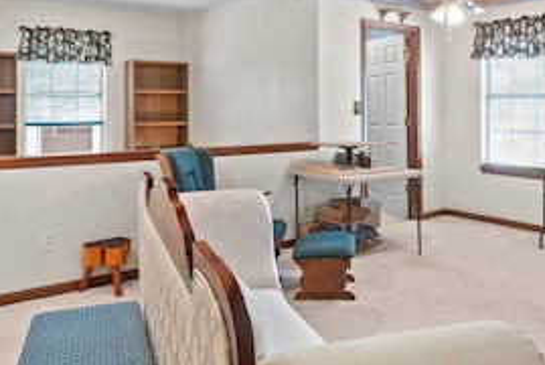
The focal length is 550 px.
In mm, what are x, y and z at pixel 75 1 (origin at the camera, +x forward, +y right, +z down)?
(6387, -2226, -2121)

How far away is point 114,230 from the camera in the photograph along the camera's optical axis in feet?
14.2

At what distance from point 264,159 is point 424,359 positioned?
387 centimetres

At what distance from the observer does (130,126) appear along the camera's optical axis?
23.0 ft

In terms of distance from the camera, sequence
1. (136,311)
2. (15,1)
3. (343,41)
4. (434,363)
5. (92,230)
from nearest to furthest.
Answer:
(434,363) → (136,311) → (92,230) → (343,41) → (15,1)

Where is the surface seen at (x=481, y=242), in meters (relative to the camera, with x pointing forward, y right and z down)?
(5.07, 1.99, 0.55)

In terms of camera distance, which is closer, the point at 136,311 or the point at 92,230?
the point at 136,311

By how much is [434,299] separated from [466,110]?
2971 millimetres

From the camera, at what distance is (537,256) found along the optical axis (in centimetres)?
459

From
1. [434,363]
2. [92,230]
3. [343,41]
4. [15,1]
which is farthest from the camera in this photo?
[15,1]

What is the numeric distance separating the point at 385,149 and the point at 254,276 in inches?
148

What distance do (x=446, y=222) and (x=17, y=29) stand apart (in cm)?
527

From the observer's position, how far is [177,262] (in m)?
1.56

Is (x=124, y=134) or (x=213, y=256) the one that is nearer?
(x=213, y=256)

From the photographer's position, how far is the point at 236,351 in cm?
98

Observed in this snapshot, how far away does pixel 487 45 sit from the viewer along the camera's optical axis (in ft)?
18.1

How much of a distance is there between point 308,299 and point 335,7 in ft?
9.36

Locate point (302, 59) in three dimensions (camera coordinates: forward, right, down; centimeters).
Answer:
(526, 32, -122)

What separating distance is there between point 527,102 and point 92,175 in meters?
4.25

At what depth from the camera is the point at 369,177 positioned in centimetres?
434

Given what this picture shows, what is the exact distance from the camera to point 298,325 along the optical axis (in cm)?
226

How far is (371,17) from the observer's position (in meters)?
5.49
